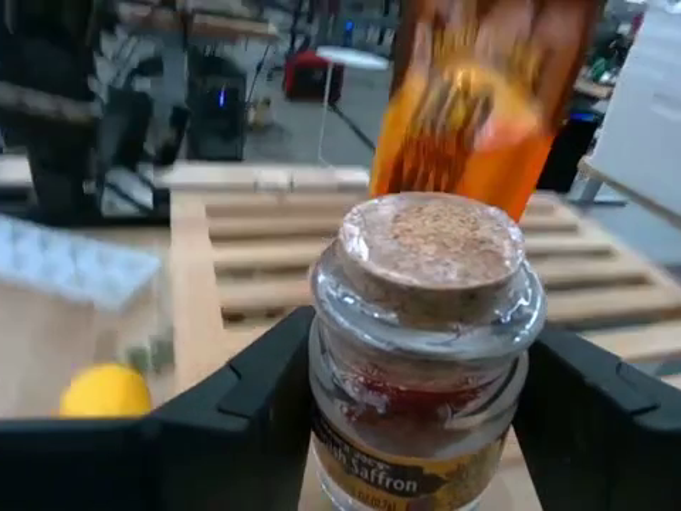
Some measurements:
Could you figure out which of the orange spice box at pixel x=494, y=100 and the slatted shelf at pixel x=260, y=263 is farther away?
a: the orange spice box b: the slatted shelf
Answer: b: the slatted shelf
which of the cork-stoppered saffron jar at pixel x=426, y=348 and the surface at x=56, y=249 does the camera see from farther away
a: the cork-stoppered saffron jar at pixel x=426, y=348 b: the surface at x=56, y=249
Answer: b: the surface at x=56, y=249
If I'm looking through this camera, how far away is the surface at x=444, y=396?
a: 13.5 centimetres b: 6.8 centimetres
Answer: b: 6.8 centimetres
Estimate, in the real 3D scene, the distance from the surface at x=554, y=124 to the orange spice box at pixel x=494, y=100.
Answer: 1.9 centimetres.
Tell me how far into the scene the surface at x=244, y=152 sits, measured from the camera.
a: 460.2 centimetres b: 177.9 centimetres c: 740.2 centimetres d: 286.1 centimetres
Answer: d: 286.1 centimetres
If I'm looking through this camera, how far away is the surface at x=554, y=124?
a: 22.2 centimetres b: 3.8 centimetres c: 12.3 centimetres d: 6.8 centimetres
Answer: c: 12.3 centimetres
